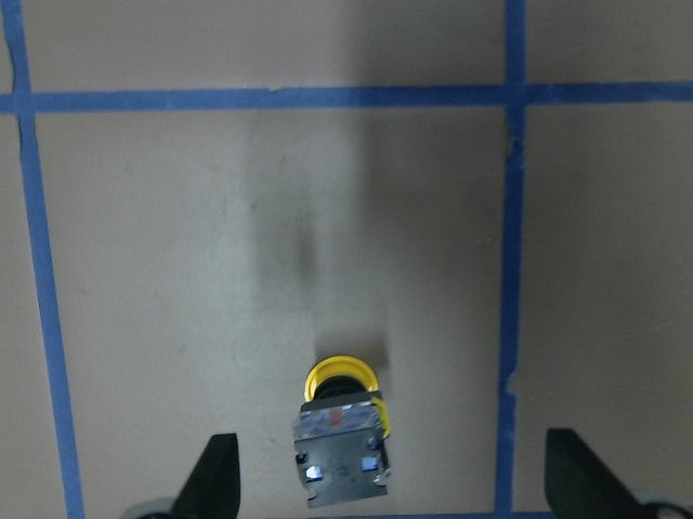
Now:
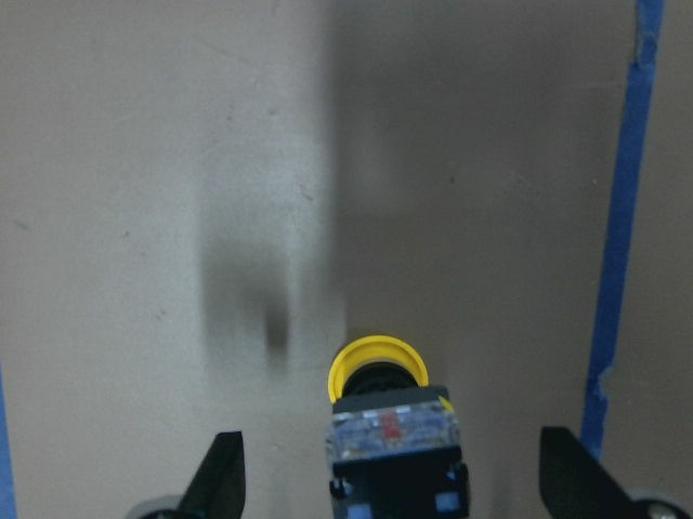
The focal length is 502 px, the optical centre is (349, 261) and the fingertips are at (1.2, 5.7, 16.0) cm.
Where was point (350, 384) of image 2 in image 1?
[317, 391]
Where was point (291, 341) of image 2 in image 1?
[276, 363]
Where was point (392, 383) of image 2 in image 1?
[345, 390]
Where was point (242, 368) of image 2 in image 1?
[242, 383]
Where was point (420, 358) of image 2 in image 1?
[371, 370]
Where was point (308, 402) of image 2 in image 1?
[290, 406]
